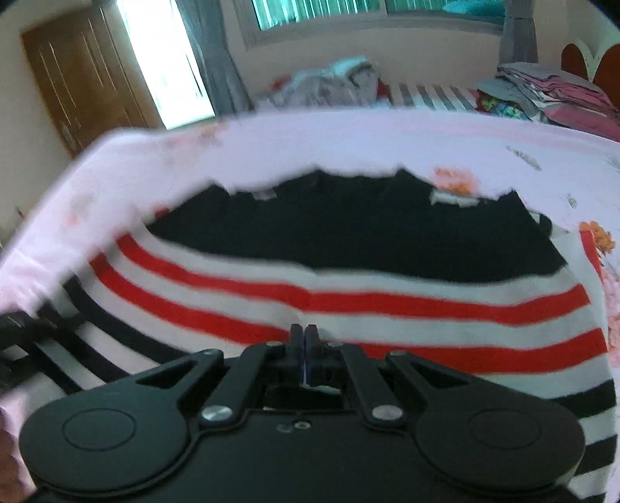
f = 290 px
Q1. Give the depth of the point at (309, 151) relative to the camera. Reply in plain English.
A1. That's 0.361 metres.

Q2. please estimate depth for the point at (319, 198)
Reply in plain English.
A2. Around 0.283 metres.

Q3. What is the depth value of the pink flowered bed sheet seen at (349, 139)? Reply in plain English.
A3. It's roughly 0.365 metres from the lens.

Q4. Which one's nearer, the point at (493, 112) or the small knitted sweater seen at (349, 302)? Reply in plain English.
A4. The small knitted sweater seen at (349, 302) is the nearer one.

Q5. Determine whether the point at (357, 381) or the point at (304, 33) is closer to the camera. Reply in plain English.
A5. Going with the point at (357, 381).

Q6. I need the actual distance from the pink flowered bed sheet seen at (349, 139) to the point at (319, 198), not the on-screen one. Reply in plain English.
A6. Best guess: 0.141 metres.

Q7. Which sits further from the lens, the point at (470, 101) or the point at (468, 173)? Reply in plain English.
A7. The point at (470, 101), by depth.

